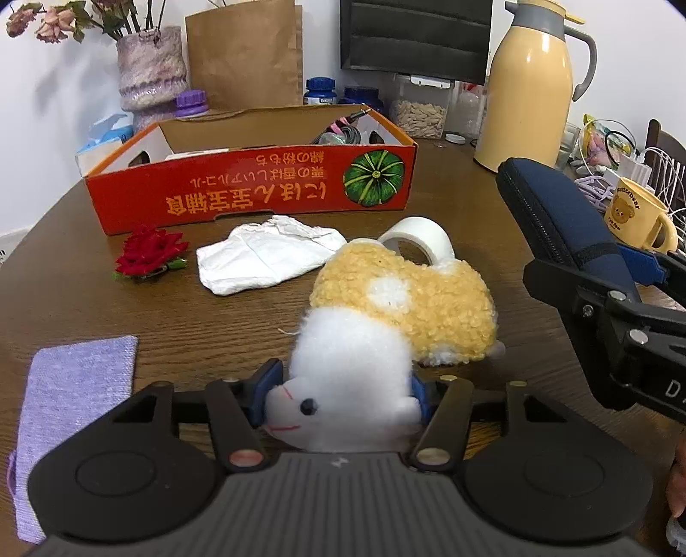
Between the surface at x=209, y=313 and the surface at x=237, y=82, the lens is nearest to the surface at x=209, y=313.
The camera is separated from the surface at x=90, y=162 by 408 millimeters.
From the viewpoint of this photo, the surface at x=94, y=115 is 474 millimeters away.
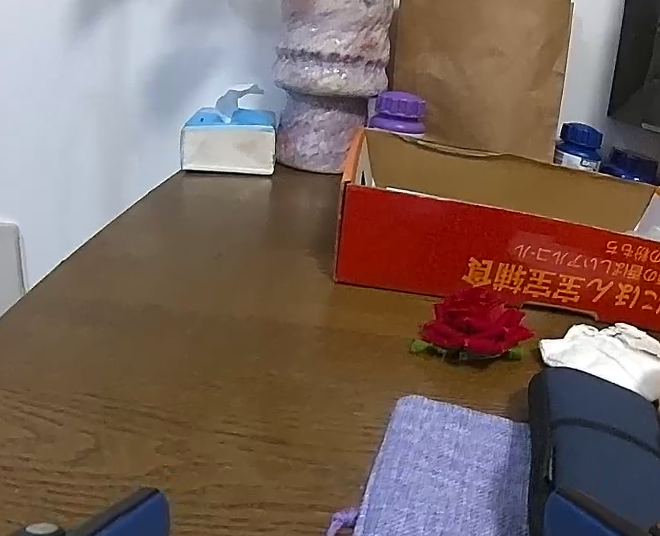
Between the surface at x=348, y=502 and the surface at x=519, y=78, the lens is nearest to the surface at x=348, y=502.
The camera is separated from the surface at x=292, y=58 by 616 millimeters.
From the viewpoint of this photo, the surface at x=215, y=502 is 209 millimeters away.
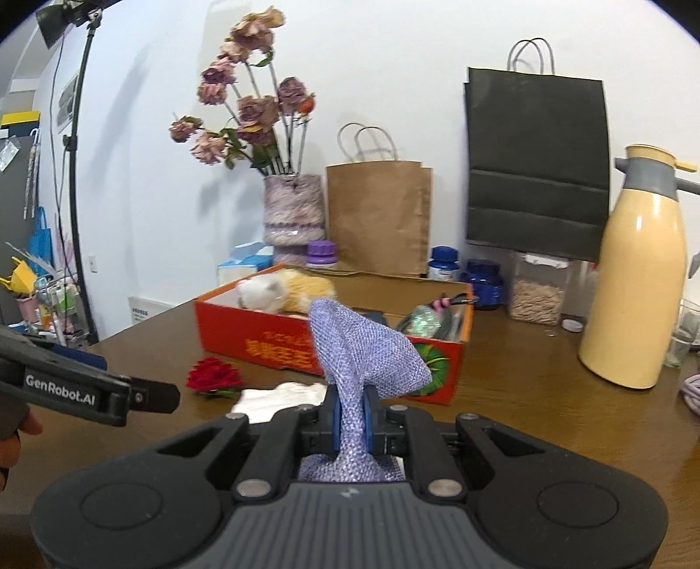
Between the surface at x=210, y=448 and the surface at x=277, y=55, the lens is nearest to the surface at x=210, y=448.
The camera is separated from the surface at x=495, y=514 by 45 millimeters.
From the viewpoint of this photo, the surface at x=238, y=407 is 278 millimeters away.
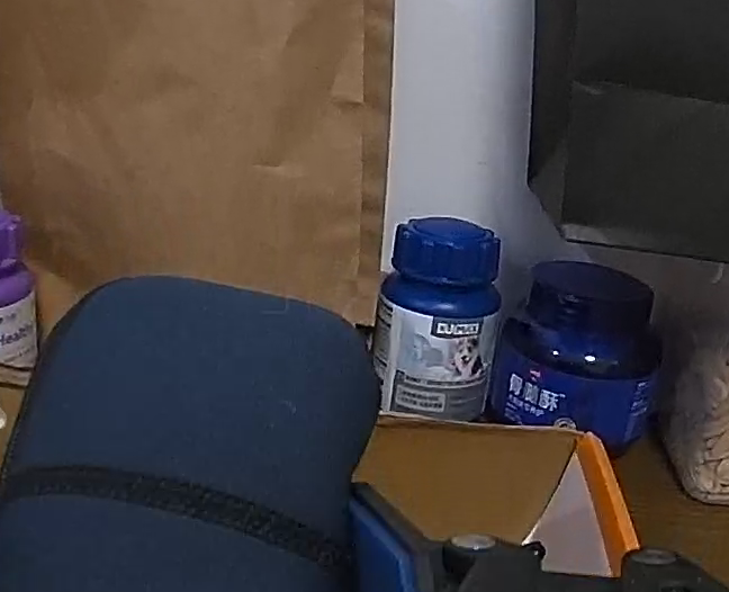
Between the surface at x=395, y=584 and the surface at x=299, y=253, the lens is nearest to the surface at x=395, y=584.
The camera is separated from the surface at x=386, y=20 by 394 millimeters.
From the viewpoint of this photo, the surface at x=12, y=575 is 105 millimeters away.
